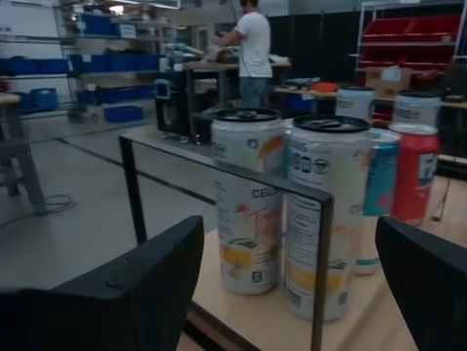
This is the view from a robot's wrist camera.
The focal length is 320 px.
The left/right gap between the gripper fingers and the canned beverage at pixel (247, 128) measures 25 mm to the left.
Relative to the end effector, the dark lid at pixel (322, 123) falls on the right.
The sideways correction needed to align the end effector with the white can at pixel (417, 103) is 180 mm to the right.
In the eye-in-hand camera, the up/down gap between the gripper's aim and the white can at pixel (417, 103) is 8 mm up.
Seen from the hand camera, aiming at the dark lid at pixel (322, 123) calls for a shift up.
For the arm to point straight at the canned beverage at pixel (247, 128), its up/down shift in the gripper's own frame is 13 mm up.
